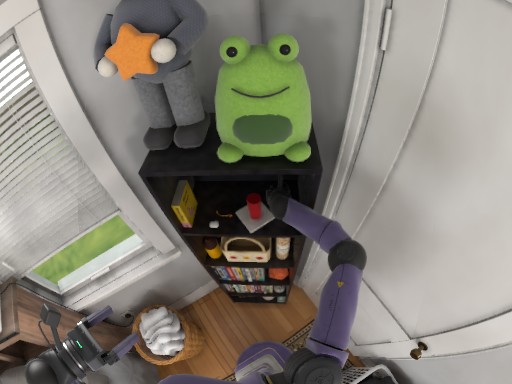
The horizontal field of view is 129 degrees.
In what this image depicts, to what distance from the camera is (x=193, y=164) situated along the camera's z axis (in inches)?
19.26

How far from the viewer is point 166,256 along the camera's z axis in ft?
3.478

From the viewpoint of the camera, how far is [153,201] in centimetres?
84.0

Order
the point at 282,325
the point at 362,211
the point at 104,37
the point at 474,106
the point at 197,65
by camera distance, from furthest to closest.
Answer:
the point at 282,325 > the point at 362,211 > the point at 197,65 > the point at 104,37 > the point at 474,106

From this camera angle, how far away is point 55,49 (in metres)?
0.312

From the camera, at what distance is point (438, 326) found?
19.18 inches

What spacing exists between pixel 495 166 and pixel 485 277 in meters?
0.276

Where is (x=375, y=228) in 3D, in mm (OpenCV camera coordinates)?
(383, 117, 654)

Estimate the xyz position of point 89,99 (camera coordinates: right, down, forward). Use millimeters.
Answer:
(-450, -250, 463)

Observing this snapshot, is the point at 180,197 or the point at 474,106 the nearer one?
the point at 474,106

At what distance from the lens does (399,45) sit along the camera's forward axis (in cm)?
31.2

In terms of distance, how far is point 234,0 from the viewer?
1.648 ft

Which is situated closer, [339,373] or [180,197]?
[339,373]

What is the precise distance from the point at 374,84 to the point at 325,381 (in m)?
0.589

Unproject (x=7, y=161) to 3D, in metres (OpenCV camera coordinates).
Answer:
(-0.743, -0.091, 0.380)

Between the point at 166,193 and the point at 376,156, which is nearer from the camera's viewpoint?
the point at 376,156

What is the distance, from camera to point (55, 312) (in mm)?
184

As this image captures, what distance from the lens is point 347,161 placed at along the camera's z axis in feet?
2.006

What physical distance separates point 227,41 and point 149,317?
1325mm

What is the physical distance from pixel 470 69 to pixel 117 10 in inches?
25.17

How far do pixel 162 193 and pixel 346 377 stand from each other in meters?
1.546

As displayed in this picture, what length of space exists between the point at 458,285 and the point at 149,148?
2.889 ft

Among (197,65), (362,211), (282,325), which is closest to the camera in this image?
(197,65)
